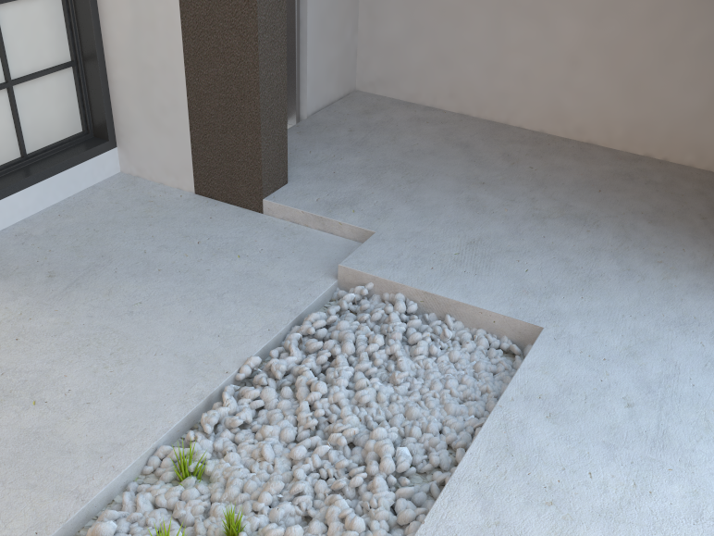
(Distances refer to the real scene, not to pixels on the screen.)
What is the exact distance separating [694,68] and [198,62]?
200 centimetres

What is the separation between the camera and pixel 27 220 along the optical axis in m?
2.98

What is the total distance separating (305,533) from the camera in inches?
70.6

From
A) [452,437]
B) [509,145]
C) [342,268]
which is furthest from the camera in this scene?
[509,145]

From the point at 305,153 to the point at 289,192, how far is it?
39 cm

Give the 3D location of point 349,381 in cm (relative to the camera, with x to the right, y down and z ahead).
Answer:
(-2, 32, 229)

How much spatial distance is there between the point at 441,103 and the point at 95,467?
8.76 feet

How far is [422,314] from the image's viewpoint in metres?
2.62

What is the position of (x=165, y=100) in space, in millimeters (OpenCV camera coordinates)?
(-698, -605, 3112)

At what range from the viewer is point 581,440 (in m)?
1.99

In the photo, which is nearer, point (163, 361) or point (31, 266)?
point (163, 361)

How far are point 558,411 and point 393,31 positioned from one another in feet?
8.06

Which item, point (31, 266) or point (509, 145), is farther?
point (509, 145)

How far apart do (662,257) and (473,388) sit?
101 cm

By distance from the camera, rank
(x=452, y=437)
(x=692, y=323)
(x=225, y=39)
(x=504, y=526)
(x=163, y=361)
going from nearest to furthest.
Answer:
1. (x=504, y=526)
2. (x=452, y=437)
3. (x=163, y=361)
4. (x=692, y=323)
5. (x=225, y=39)

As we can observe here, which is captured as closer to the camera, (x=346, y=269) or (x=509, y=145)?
(x=346, y=269)

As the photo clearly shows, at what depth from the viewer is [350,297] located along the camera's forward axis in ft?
8.63

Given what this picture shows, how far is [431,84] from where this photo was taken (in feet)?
13.2

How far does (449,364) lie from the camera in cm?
237

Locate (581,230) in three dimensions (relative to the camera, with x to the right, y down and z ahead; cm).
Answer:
(82, -14, 299)

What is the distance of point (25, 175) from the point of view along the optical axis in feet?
9.78

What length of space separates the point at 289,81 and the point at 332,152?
1.60 ft

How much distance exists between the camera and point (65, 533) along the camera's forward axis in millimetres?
1781
